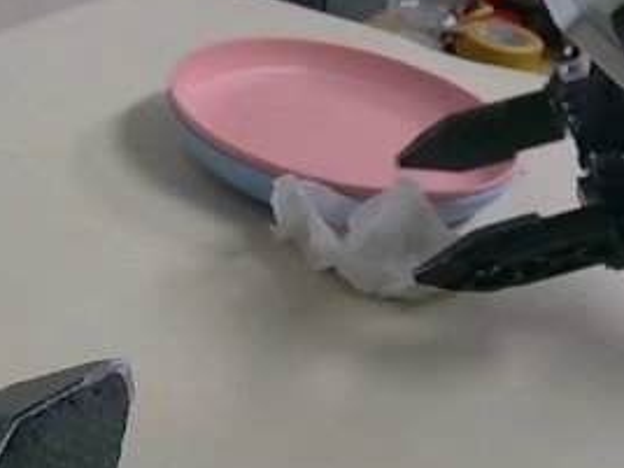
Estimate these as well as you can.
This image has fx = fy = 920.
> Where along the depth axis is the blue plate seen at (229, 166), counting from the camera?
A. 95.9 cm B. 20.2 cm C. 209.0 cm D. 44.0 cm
D
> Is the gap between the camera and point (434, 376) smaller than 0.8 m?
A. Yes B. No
A
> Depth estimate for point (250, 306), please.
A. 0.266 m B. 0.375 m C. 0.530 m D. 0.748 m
B
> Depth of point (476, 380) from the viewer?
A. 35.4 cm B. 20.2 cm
A
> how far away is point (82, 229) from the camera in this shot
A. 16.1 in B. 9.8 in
A
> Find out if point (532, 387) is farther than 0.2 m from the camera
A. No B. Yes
B
